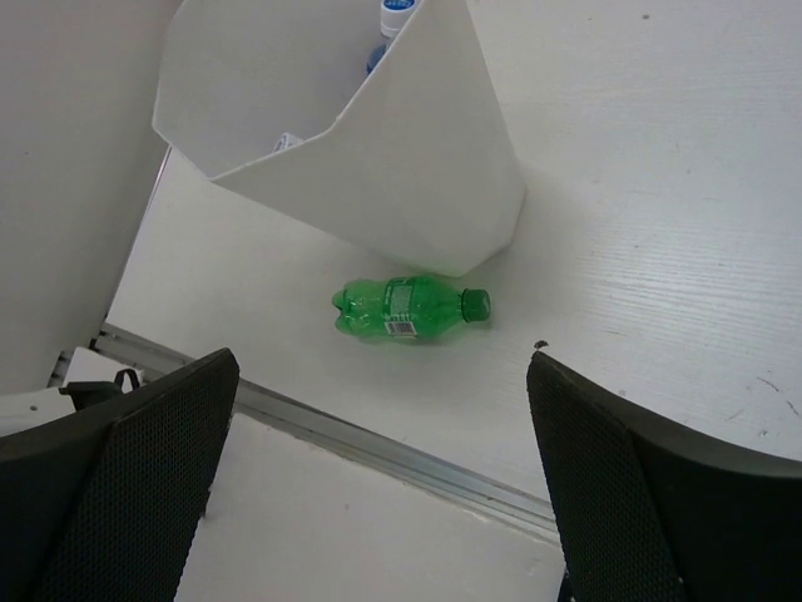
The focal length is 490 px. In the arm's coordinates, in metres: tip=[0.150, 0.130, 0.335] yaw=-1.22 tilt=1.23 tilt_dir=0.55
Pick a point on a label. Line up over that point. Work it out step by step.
Label: at (399, 325)
Spot straight below the gripper: (575, 425)
Error right in the picture ≈ -0.145 m
Error up in the picture ≈ 0.095 m
Picture right, in the arm's axes = (cos(yaw), sin(yaw)) = (cos(-1.22), sin(-1.22)) = (0.344, -0.939)
Picture up, in the arm's axes = (-sin(yaw), cos(yaw)) = (0.939, 0.344)
Move = error right · picture right + error up · picture up = -0.145 · (0.344, -0.939) + 0.095 · (0.939, 0.344) = (0.039, 0.169) m
New position = tip + move = (0.150, 0.130) + (0.039, 0.169) = (0.189, 0.299) m
Distance to move = √(0.039² + 0.169²) = 0.173 m
Lined up before moving (within 0.02 m)? 0.173 ≥ 0.02, so no
